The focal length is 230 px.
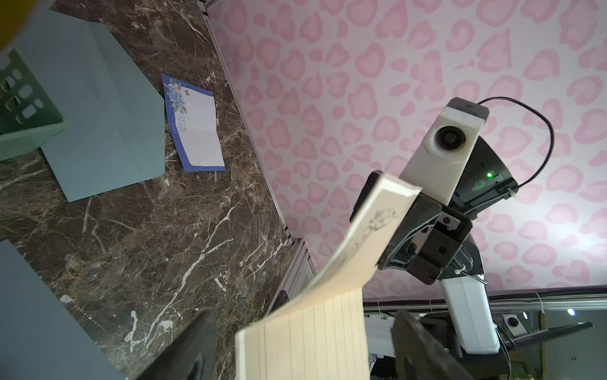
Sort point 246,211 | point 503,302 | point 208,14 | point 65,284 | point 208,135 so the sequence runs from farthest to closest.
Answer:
point 503,302, point 208,14, point 246,211, point 208,135, point 65,284

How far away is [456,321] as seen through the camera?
1.187ft

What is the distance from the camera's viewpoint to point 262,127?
732 mm

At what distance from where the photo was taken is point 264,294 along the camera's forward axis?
22.70 inches

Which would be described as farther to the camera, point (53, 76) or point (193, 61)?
point (193, 61)

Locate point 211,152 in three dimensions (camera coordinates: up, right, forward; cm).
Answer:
(7.4, -19.7, 49.7)

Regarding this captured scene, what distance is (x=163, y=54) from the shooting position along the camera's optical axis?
0.44 metres

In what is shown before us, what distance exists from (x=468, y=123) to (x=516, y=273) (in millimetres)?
754

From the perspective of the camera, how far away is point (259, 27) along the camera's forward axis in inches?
24.59

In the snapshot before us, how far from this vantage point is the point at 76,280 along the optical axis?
0.27m

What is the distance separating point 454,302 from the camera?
1.135 feet

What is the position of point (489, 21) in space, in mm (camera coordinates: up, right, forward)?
(334, 395, 490)

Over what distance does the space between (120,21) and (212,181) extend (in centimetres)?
28.3

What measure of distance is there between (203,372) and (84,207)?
31.7 centimetres

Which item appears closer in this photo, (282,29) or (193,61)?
(193,61)

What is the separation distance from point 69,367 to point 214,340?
0.29 m

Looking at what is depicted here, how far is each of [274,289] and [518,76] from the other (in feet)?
2.44

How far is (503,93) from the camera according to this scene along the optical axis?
1.735ft

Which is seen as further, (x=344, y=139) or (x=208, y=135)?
(x=344, y=139)

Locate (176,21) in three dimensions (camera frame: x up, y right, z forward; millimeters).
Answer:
(327, -264, 484)

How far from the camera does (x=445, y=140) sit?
0.18m

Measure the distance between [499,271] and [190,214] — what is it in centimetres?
84.8

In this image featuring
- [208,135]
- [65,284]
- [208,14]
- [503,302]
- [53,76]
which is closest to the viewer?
[65,284]
